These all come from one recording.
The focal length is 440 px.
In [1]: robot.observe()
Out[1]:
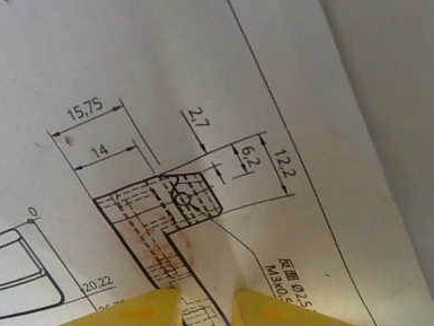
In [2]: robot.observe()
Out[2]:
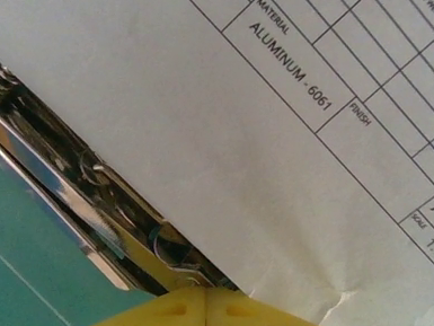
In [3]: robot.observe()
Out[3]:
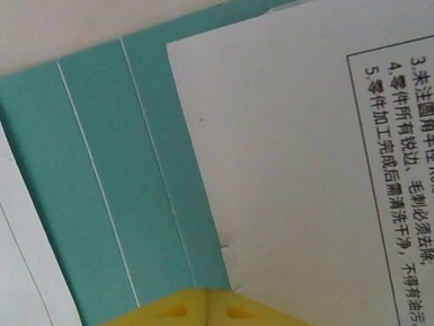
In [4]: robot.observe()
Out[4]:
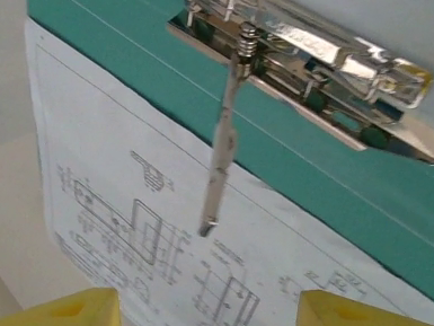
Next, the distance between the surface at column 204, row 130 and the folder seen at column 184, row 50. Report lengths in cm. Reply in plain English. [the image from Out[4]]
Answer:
The Euclidean distance from the surface at column 204, row 130 to the folder seen at column 184, row 50 measures 3.3 cm.
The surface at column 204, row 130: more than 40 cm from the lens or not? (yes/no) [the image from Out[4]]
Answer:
no
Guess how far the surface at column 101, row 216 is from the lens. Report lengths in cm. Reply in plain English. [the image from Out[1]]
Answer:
The camera sees the surface at column 101, row 216 at a depth of 8.3 cm.
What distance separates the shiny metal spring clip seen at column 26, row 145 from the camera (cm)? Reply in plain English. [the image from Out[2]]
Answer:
The camera is separated from the shiny metal spring clip seen at column 26, row 145 by 8.7 cm.
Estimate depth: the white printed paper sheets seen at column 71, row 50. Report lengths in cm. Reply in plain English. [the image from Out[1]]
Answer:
The white printed paper sheets seen at column 71, row 50 sits 6.8 cm from the camera.
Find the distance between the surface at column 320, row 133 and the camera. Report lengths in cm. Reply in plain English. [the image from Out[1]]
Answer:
Along the camera's viewing axis, the surface at column 320, row 133 is 6.8 cm out.
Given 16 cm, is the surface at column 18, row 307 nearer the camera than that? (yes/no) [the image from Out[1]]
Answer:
yes
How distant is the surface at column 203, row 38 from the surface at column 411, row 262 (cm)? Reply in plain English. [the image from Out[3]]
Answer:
Measured point to point, the surface at column 411, row 262 and the surface at column 203, row 38 are 5.3 cm apart.
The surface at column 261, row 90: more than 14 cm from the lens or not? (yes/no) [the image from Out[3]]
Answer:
no
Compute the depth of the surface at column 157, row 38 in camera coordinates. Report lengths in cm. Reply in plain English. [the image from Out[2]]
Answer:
The z-distance from the camera to the surface at column 157, row 38 is 7.3 cm.
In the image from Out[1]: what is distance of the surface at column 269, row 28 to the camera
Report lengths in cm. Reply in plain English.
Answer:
The surface at column 269, row 28 has a depth from the camera of 6.1 cm.
